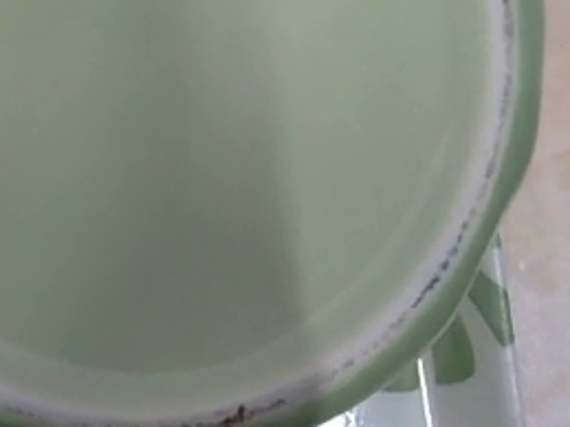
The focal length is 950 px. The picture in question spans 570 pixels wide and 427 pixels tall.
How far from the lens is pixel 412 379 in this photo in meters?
0.19

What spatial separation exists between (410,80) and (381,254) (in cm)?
1.7

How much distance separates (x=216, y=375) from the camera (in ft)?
0.30

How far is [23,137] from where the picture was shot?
8.9 cm

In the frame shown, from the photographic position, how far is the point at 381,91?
0.313 ft

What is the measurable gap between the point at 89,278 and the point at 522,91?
4.6 cm

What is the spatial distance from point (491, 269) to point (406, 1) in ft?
0.29

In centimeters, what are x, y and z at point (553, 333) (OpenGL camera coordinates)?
(5.2, -2.4, -19.5)

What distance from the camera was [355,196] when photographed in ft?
0.31

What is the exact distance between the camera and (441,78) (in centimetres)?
9.6

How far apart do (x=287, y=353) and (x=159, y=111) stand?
0.03 m

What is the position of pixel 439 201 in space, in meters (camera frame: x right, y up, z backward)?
(0.014, 0.001, -0.096)

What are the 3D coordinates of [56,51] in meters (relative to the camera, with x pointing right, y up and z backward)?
(-0.022, 0.015, -0.090)

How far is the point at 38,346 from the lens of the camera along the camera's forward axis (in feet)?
0.30

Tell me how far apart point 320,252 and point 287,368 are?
12 mm

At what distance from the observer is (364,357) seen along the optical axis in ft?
0.31

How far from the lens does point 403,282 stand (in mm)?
95
